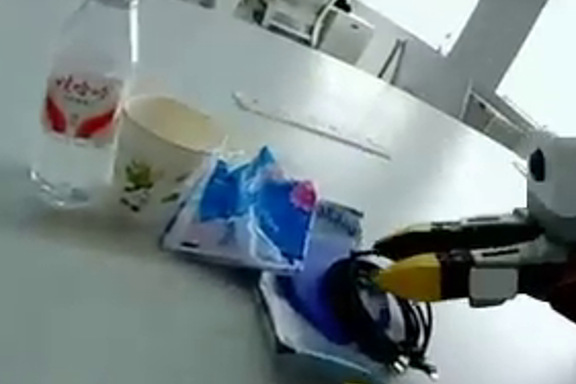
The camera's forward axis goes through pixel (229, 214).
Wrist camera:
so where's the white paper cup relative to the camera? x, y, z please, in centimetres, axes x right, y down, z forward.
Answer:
(-3.0, -3.4, 27.3)
